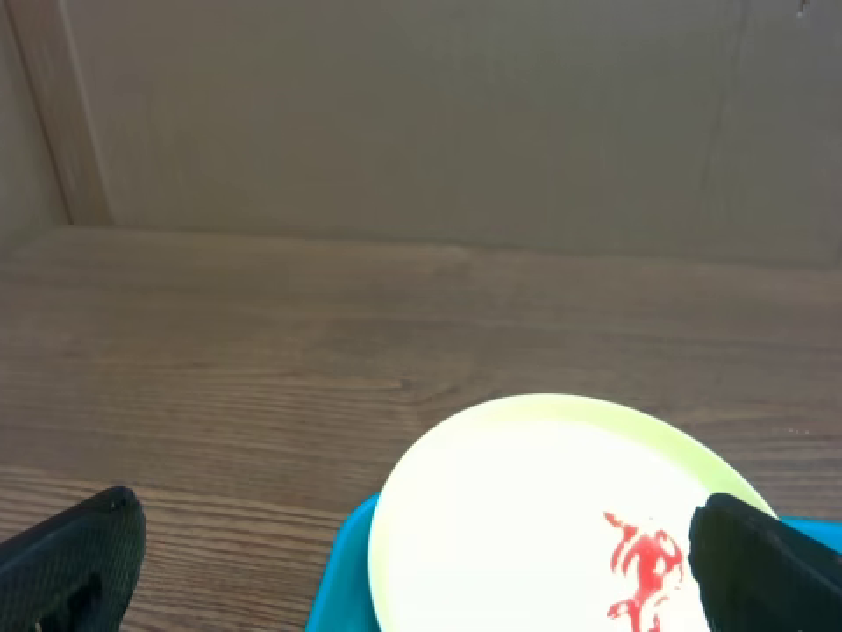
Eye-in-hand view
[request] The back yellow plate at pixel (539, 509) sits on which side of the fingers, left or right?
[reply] right
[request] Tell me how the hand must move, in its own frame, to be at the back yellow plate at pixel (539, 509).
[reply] Right by 60 mm / down by 139 mm / forward by 143 mm
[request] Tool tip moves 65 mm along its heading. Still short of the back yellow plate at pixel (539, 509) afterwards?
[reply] Yes
